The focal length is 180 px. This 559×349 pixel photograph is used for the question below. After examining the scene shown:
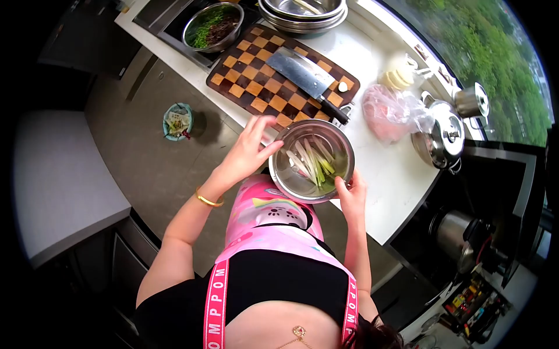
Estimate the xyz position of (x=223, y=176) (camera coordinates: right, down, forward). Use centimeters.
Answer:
(-11.2, 1.4, 30.0)

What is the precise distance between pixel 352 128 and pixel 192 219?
0.512 metres

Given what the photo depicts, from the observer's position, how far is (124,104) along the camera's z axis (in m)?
1.004

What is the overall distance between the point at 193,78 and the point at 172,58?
0.539ft

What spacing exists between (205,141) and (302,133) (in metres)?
1.013

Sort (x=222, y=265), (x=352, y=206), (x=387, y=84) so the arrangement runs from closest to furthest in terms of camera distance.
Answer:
1. (x=222, y=265)
2. (x=352, y=206)
3. (x=387, y=84)

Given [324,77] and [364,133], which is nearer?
[324,77]

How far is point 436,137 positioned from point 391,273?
1.435 meters

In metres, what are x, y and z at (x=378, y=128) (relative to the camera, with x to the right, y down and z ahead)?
(0.286, -0.125, 0.499)

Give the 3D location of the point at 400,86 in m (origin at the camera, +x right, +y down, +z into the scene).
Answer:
(0.356, -0.259, 0.434)

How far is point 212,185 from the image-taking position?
0.990 feet

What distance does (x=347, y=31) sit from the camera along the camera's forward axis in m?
0.535

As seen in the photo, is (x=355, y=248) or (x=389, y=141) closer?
(x=355, y=248)

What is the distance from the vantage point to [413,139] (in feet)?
1.669

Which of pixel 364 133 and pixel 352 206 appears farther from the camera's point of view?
pixel 364 133

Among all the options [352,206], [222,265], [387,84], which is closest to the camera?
[222,265]

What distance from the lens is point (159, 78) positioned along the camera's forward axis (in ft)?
3.420

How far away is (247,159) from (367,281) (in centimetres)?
39.3

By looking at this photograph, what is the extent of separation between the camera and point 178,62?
506 millimetres

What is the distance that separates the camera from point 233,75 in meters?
0.494

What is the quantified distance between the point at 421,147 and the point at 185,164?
1.430m

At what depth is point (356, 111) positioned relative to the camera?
528 mm

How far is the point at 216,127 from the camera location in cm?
122.9
